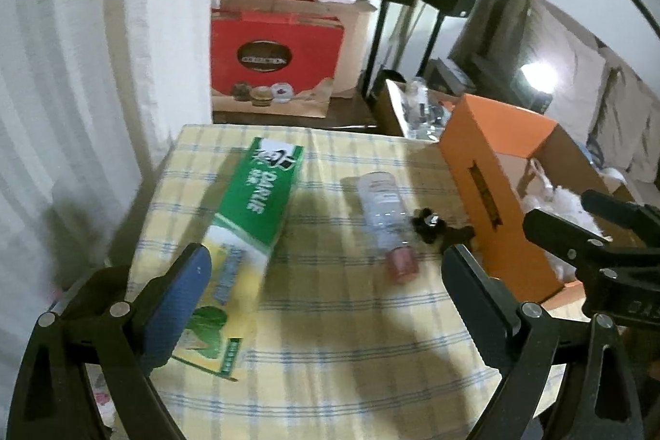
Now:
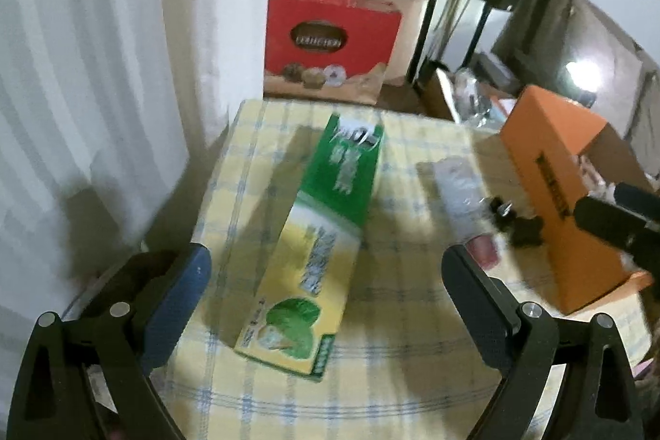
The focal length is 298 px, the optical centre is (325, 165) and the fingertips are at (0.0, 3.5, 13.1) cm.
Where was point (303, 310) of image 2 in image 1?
[213, 317]
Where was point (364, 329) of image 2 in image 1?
[280, 336]
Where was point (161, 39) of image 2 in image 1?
[105, 73]
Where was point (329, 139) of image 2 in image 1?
[249, 161]
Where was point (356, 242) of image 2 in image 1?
[264, 257]
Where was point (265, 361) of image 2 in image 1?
[186, 360]
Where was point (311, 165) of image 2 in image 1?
[230, 187]
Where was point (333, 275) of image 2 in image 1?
[241, 287]
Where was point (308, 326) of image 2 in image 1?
[217, 330]
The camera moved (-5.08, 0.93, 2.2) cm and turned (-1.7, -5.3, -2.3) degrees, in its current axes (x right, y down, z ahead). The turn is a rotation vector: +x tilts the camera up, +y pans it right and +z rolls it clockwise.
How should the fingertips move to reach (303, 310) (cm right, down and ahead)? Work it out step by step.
In image 1: (213, 317)
Lens distortion: too large to triangulate
Depth ≈ 16.4 cm
Right of the camera ≈ -1.3 cm
Down from the camera ≈ 8.8 cm
From the fingertips = (right, down, depth) − fingertips = (-1.3, 8.8, 16.4) − (0.0, 3.5, 13.1) = (-1.3, 5.3, 3.3) cm
Would the fingertips close on that exact spot? no
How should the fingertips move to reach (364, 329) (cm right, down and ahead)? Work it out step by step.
In image 1: (280, 336)
Lens distortion: too large to triangulate
Depth ≈ 19.7 cm
Right of the camera ≈ 2.9 cm
Down from the camera ≈ 12.3 cm
From the fingertips = (right, down, depth) − fingertips = (2.9, 12.3, 19.7) − (0.0, 3.5, 13.1) = (2.9, 8.8, 6.6) cm
Would the fingertips close on that exact spot? no
